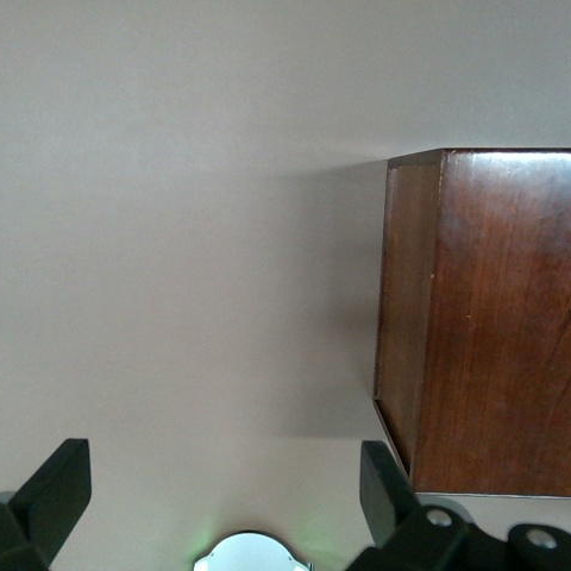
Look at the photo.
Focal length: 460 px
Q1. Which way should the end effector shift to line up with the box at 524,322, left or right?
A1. right

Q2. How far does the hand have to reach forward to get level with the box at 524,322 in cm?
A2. 26.5

